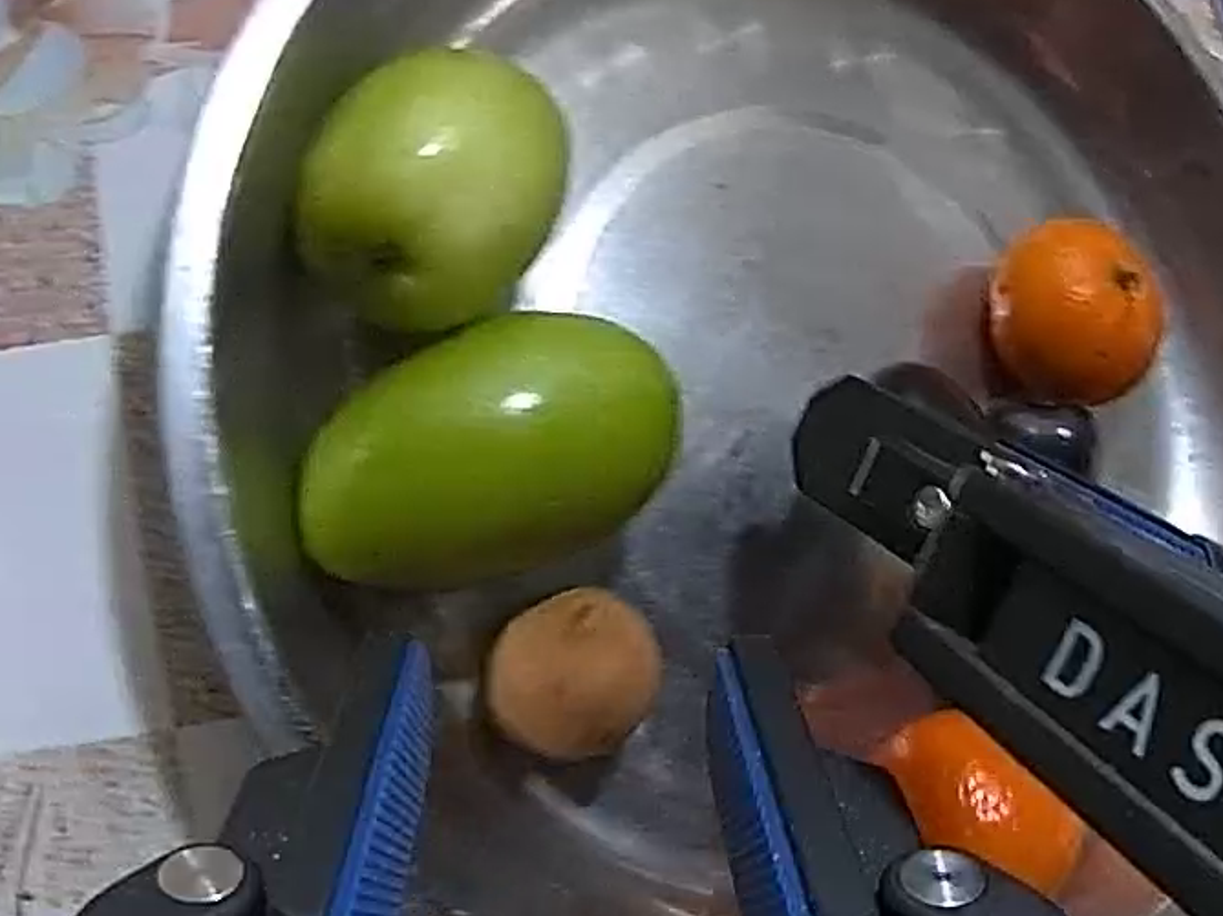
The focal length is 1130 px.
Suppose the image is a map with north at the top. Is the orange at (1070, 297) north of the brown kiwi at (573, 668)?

Yes.

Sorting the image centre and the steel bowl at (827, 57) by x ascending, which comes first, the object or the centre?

The centre.

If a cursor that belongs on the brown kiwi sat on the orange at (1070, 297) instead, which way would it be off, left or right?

Right.

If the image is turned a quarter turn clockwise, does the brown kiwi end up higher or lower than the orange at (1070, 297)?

Higher.

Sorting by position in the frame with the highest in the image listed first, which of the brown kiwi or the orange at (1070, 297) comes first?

The orange.

